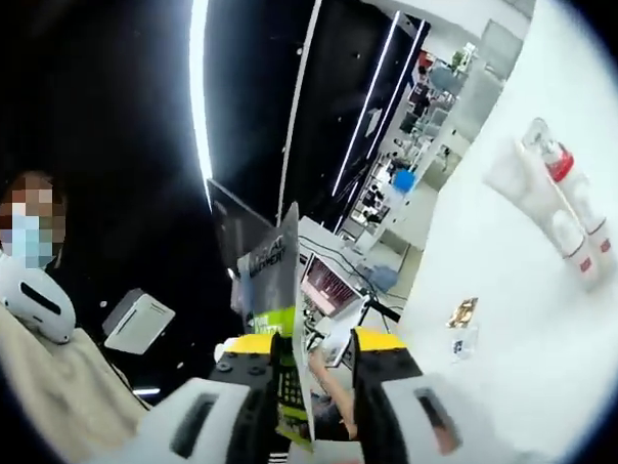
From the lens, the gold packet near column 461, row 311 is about 0.33m away.
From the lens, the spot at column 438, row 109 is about 2.72m away.
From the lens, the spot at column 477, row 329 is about 0.25m away.
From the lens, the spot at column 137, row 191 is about 1.60m away.
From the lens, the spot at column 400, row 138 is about 4.77m away.
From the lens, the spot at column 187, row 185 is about 2.10m away.
